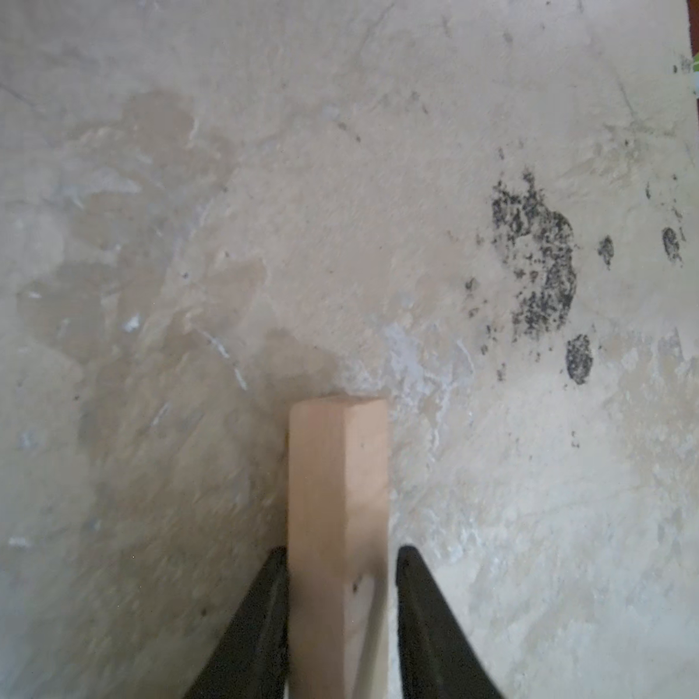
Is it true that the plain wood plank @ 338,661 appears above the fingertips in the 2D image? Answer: No.
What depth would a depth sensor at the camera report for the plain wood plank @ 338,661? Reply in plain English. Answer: It's roughly 78 mm from the lens.
